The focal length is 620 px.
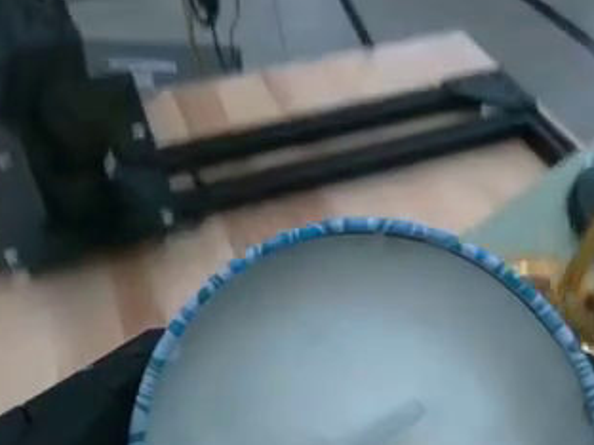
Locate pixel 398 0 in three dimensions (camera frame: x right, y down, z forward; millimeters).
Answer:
(410, -891, 2531)

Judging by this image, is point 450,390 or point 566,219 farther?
point 566,219

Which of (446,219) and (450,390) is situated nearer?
(450,390)

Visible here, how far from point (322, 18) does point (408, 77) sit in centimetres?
194.0

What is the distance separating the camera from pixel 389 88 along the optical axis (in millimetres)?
579

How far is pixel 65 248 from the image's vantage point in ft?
1.388

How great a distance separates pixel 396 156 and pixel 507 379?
435mm

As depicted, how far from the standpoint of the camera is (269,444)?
8.2 centimetres

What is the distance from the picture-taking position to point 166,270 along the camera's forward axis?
1.439 ft

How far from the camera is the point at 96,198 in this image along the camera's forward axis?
43.5 centimetres

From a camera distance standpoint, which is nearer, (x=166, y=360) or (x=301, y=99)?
(x=166, y=360)

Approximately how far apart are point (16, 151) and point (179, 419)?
465 mm

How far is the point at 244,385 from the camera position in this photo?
84 mm

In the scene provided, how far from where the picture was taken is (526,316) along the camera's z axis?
0.083 m

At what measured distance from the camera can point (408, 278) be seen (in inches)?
3.37

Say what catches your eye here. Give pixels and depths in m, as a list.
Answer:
- white candle [372,413]: 0.083 m

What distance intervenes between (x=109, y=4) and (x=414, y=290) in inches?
106.52

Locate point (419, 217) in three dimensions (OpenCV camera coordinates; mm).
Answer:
(94, -3, 473)
